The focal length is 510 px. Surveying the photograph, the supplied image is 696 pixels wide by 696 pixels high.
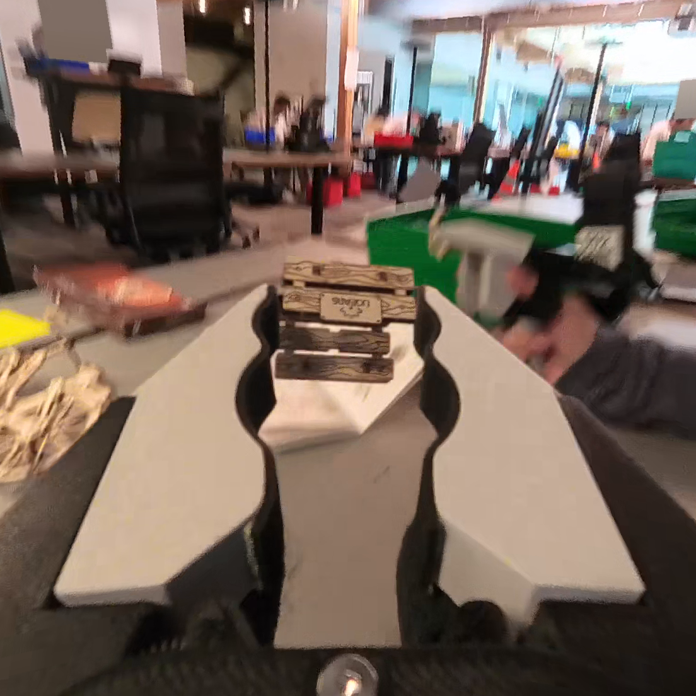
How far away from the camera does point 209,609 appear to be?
6.2 cm

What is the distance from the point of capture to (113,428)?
0.087 m

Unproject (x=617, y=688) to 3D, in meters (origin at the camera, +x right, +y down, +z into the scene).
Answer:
(0.028, 0.036, 0.053)

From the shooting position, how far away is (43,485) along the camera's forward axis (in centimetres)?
7.6

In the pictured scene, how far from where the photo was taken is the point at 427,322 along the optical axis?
12.4cm

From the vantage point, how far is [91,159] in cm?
234.7

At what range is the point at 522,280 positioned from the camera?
1.178ft

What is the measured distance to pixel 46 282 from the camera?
576 mm

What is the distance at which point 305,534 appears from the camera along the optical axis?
0.885 feet

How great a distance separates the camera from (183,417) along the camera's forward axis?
8.9cm
